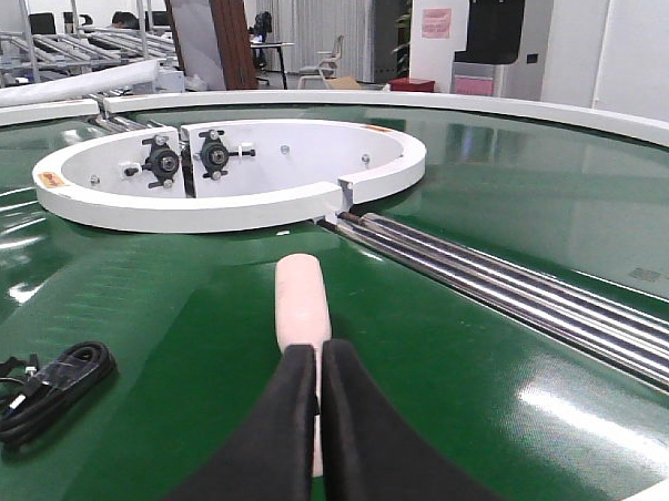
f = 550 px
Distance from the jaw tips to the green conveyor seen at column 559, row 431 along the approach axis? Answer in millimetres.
about 184 mm
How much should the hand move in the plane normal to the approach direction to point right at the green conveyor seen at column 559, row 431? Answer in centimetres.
15.8 cm right, 16.9 cm down
